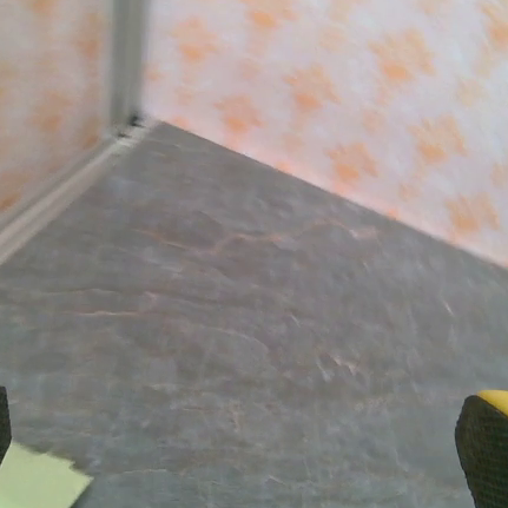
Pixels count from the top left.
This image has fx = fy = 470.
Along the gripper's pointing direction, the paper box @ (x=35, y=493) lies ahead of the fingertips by 10.6 cm.
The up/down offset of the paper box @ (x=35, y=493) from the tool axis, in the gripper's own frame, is 17.8 cm down.
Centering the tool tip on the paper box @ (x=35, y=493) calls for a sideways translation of 11.6 cm left.
